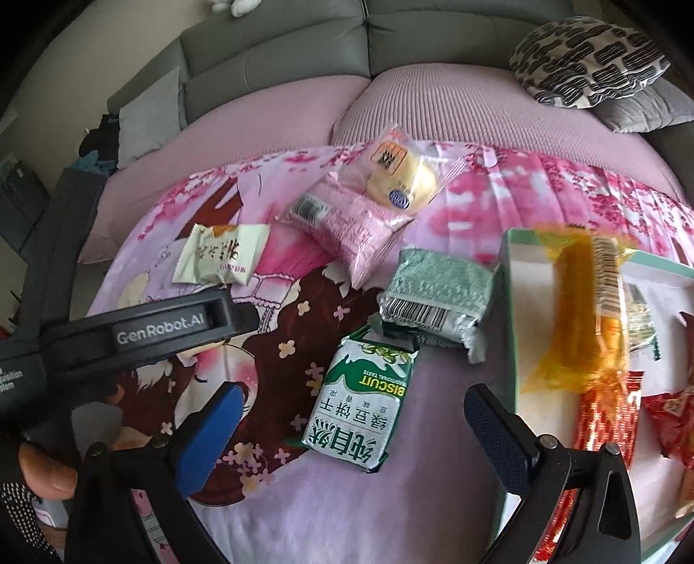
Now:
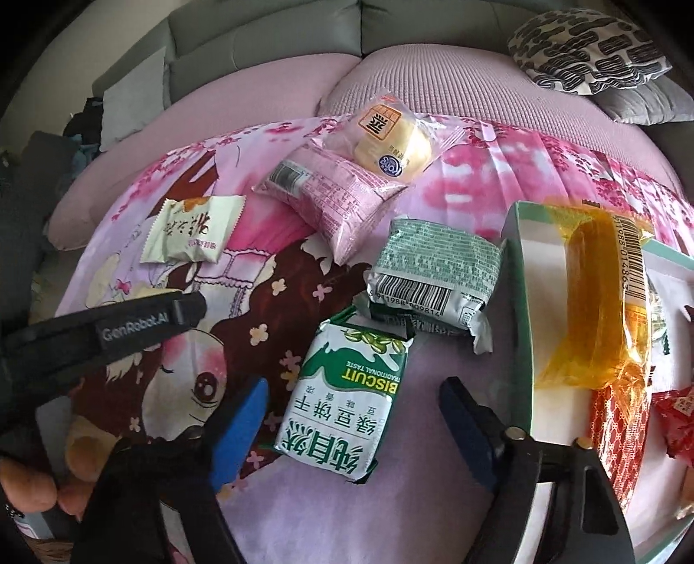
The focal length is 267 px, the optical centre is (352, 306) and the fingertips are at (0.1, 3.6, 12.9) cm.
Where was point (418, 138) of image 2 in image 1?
[423, 172]
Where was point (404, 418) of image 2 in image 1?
[411, 416]
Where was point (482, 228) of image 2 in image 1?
[480, 253]
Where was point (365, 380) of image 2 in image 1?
[378, 385]
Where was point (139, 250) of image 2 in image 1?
[171, 271]
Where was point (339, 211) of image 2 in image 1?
[355, 243]
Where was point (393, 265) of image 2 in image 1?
[401, 290]
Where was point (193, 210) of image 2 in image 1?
[223, 236]
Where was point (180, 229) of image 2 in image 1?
[211, 254]
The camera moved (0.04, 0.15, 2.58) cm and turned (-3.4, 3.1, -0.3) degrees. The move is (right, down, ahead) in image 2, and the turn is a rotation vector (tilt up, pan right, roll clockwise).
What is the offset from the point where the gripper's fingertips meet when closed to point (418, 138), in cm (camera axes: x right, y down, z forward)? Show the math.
In image 1: (423, 172)
Lens distortion: too large to triangulate
Depth ≈ 14.9 cm
Right of the camera ≈ 4.4 cm
Down from the camera ≈ -11.2 cm
From the fingertips = (right, down, depth) - fingertips = (4.4, -11.2, 14.9) - (0.1, 3.6, 12.9) = (4.3, -14.8, 2.0) cm
Would closing now pinch that exact spot? no
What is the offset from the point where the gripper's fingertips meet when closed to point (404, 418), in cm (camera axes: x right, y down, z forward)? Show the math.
In image 1: (411, 416)
Lens distortion: too large to triangulate
Depth ≈ 11.6 cm
Right of the camera ≈ 2.5 cm
Down from the camera ≈ 5.3 cm
From the fingertips = (right, down, depth) - fingertips = (2.5, 5.3, 11.6) - (0.1, 3.6, 12.9) = (2.4, 1.7, -1.3) cm
Would closing now pinch that exact spot? maybe
